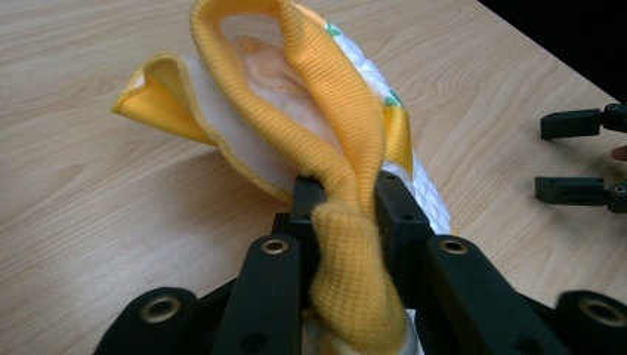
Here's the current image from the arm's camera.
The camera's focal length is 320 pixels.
Q1. How much distance separates the camera from the point at (48, 148)?
A1. 202 millimetres

Q2. The point at (175, 249) — depth?
A2. 185 millimetres

Q3. Estimate depth: the point at (300, 213).
A3. 81 millimetres

